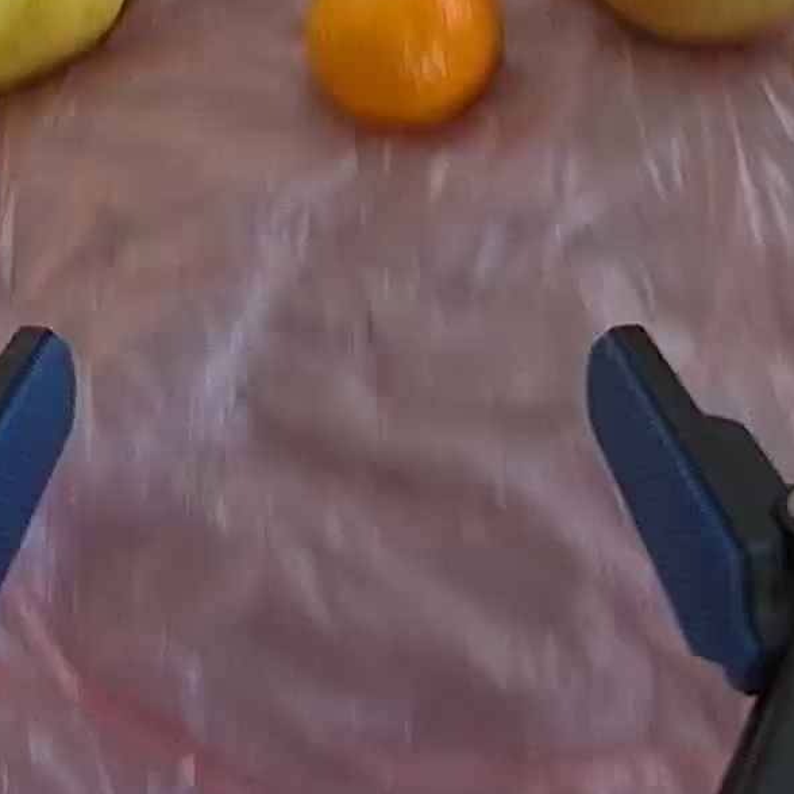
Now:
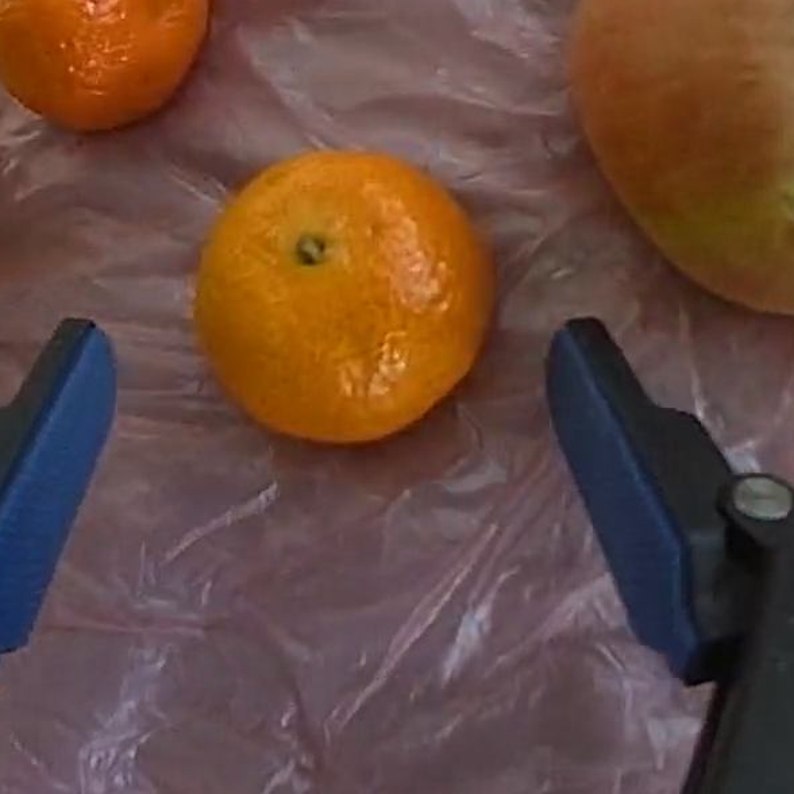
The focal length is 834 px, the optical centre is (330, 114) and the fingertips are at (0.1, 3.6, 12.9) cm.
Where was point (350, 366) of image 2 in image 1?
[410, 48]
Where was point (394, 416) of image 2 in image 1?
[438, 95]
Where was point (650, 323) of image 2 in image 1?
[605, 55]
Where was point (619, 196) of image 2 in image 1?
out of view
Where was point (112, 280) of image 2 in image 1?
[234, 50]
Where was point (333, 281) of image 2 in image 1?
out of view
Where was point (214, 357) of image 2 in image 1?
[313, 64]
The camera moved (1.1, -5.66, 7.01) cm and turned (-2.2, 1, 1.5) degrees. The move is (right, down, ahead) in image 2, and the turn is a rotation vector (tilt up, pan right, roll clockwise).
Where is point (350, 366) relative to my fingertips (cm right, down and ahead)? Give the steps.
Same point in image 1: (410, 48)
Lens distortion: small
Without the rotation = (410, 48) rotated by (2.2, -1, -1.5) degrees = (393, 14)
Disparity in y = 14 - 366 = -352 px
Pixels from centre = 14 - 114 = -100 px
Depth = (focal length * move down - pixels from centre * move ahead) / disparity = (834 * (-5.66) - (-100) * 7.01) / (-352) = (-4720.44 - (-701)) / (-352) = -4019.44 / (-352) = 11.4 cm
Right of the camera ≈ 0.3 cm
Down from the camera ≈ 3.6 cm
From the fingertips = (right, down, depth) - fingertips = (0.3, 3.6, 11.4) - (0.1, 3.6, 12.9) = (0.2, 0.0, -1.5) cm
Between the fingers? yes
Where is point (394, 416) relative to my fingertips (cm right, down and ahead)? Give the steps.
Same point in image 1: (438, 95)
Lens distortion: small
Without the rotation = (438, 95) rotated by (2.2, -1, -1.5) degrees = (422, 60)
Disparity in y = 60 - 416 = -356 px
Pixels from centre = 60 - 114 = -54 px
Depth = (focal length * move down - pixels from centre * move ahead) / disparity = (834 * (-5.66) - (-54) * 7.01) / (-356) = (-4720.44 - (-378.54)) / (-356) = -4341.9 / (-356) = 12.2 cm
Right of the camera ≈ 1.0 cm
Down from the camera ≈ 4.6 cm
From the fingertips = (right, down, depth) - fingertips = (1.0, 4.6, 12.2) - (0.1, 3.6, 12.9) = (0.9, 1.0, -0.7) cm
Between the fingers? yes
